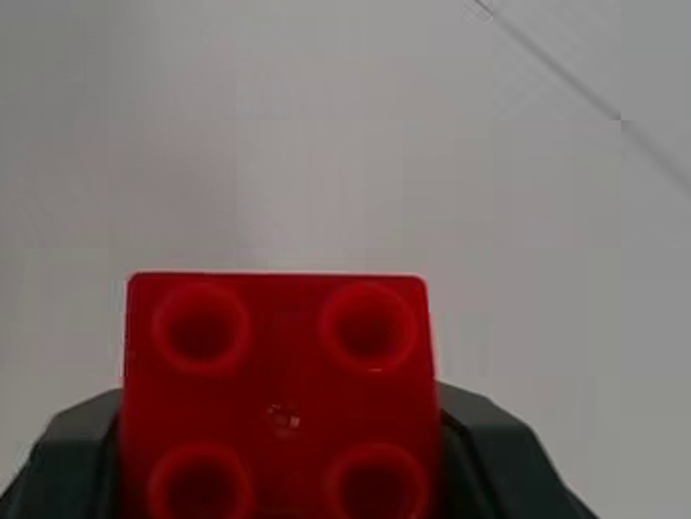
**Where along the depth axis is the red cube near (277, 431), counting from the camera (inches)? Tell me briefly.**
The red cube near (277, 431) sits 3.0 inches from the camera.

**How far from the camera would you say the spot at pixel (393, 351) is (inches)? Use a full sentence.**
Looking through the camera, the spot at pixel (393, 351) is about 3.2 inches away.

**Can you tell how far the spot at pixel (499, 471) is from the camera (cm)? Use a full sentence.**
The distance from the camera to the spot at pixel (499, 471) is 7.2 centimetres.

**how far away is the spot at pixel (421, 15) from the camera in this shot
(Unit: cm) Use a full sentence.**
Relative to the camera, the spot at pixel (421, 15) sits at a depth of 25.7 centimetres.

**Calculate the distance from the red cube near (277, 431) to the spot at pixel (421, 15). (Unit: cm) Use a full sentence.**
The spot at pixel (421, 15) lies at a distance from the red cube near (277, 431) of about 20.5 centimetres.

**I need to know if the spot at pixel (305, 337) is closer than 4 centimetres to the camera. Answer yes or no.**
no

